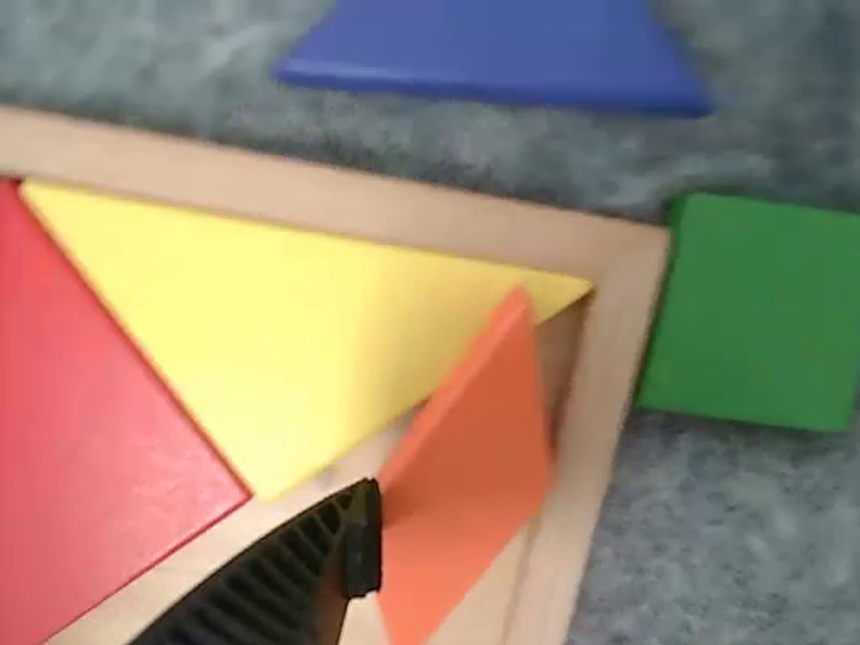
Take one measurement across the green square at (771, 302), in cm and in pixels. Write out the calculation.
Actual size ≈ 3.7 cm
Edge pixels: (753, 423), (786, 205)
Size in pixels = √((786 - 753)² + (423 - 205)²) = 220 px
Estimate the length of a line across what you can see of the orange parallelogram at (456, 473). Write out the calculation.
Actual size ≈ 2.9 cm
Edge pixels: (404, 436), (525, 523)
Size in pixels = √((525 - 404)² + (523 - 436)²) = 149 px
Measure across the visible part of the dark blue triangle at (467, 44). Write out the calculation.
Actual size ≈ 6.0 cm
Edge pixels: (306, 34), (681, 59)
Size in pixels = √((681 - 306)² + (59 - 34)²) = 376 px
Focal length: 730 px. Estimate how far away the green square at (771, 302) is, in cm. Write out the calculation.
Distance = focal length · actual size / size in pixels = 730 · 3.7 / 220 = 12.3 cm
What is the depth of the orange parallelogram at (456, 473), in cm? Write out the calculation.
Distance = focal length · actual size / size in pixels = 730 · 2.9 / 149 = 14.2 cm
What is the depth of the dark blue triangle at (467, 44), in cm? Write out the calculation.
Distance = focal length · actual size / size in pixels = 730 · 6.0 / 376 = 11.6 cm
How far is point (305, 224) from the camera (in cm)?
12.9
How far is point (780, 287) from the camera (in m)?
0.122
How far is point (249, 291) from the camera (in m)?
0.136
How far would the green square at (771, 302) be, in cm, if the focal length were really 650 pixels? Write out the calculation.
Distance = focal length · actual size / size in pixels = 650 · 3.7 / 220 = 10.9 cm
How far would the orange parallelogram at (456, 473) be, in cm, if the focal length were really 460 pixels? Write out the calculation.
Distance = focal length · actual size / size in pixels = 460 · 2.9 / 149 = 9.0 cm
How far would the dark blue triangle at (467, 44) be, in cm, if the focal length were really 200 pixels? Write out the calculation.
Distance = focal length · actual size / size in pixels = 200 · 6.0 / 376 = 3.2 cm
